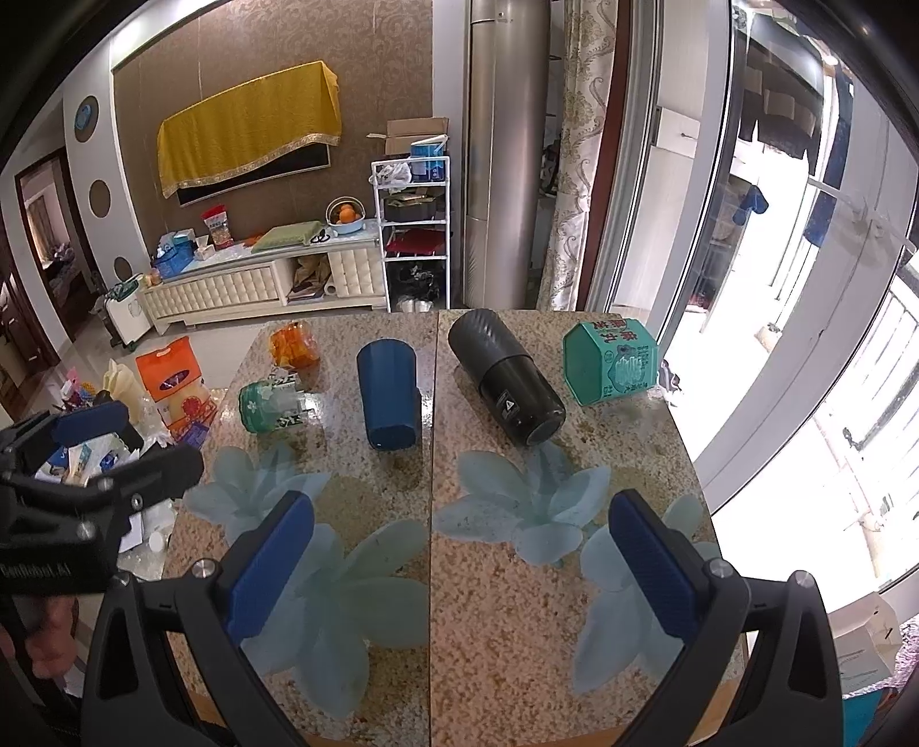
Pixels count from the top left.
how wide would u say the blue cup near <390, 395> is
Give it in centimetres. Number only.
6.4
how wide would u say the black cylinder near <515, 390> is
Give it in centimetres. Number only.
7.2
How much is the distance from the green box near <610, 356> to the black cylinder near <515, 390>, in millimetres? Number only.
117
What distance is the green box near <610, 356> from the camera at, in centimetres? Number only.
37.0
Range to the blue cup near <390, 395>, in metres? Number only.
0.374
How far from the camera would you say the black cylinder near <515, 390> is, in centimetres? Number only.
37.0
